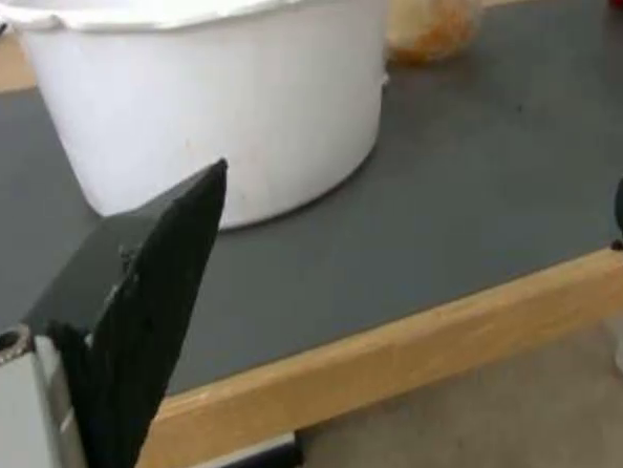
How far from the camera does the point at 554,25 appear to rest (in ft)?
1.63

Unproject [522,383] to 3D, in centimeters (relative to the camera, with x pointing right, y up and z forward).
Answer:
(51.1, -27.1, 118.3)

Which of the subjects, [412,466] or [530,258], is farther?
[412,466]

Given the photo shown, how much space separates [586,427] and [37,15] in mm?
1164

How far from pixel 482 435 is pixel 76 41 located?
1064 mm

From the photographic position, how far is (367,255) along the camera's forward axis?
0.819ft

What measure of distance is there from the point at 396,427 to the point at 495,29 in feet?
2.66

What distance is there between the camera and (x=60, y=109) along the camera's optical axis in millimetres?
277

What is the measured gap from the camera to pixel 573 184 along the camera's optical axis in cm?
26.9

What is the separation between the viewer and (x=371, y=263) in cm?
24.4

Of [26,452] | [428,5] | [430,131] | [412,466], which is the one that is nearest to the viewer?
[26,452]

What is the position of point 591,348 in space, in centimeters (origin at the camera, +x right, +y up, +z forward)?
(71.4, -22.2, 122.4)

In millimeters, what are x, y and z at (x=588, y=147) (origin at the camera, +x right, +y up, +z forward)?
(175, 41, 298)

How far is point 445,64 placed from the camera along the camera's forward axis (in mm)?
443

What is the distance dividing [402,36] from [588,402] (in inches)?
37.82

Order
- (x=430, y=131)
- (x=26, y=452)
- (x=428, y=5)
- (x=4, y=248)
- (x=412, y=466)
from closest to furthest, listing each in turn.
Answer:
(x=26, y=452)
(x=4, y=248)
(x=430, y=131)
(x=428, y=5)
(x=412, y=466)

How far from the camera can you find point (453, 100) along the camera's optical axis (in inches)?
14.91

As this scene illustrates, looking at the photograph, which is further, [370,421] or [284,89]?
[370,421]

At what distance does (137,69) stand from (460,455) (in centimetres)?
101.1

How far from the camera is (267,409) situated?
211mm

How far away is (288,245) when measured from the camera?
0.27m

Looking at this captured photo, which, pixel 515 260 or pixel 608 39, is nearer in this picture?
pixel 515 260

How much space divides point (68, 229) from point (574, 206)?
0.28 meters
